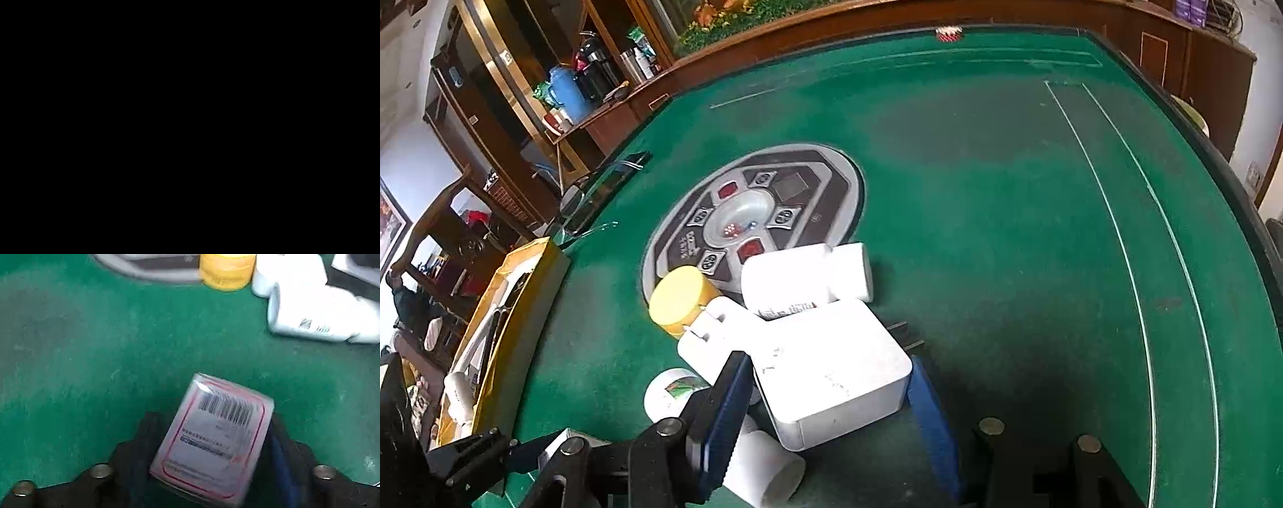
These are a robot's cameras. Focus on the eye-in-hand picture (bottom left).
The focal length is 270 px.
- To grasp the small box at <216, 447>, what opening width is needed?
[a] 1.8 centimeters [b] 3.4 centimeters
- [b] 3.4 centimeters
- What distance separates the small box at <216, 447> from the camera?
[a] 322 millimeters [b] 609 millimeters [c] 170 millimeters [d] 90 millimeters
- [d] 90 millimeters
